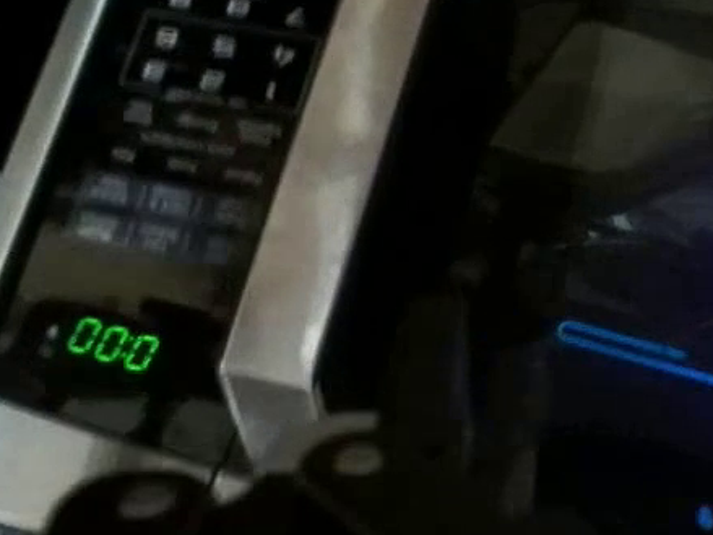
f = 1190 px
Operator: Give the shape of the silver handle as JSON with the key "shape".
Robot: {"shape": "long straight bar"}
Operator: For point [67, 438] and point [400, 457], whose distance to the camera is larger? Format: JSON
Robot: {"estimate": "point [67, 438]"}
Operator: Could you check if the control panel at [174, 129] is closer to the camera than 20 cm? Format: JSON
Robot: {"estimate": false}
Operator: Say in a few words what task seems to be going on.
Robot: Reaching to use a microwave
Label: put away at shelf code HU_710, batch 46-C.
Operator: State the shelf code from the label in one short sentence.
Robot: The shelf code is HU_710.
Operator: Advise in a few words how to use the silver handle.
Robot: Grip firmly and pull steadily
